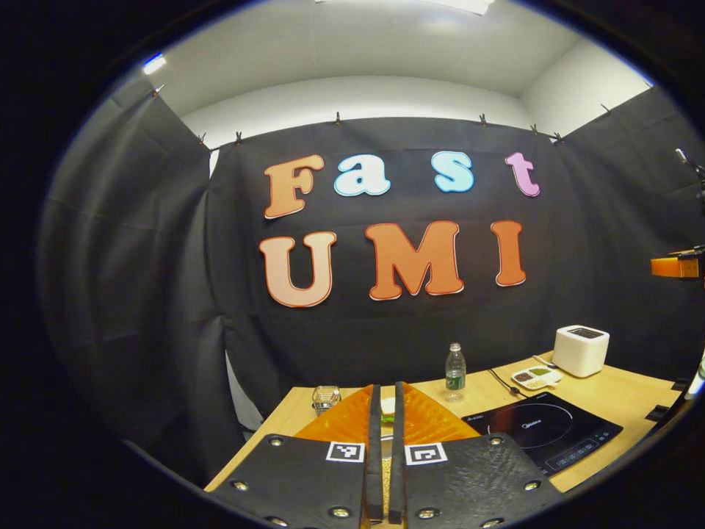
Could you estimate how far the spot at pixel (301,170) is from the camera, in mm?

It's about 891 mm away.

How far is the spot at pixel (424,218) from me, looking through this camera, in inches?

32 in, roughly.

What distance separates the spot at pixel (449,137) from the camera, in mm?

Its depth is about 810 mm.

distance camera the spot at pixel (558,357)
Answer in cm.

The spot at pixel (558,357) sits about 51 cm away.

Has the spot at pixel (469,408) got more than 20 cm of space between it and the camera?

yep

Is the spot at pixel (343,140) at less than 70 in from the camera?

yep

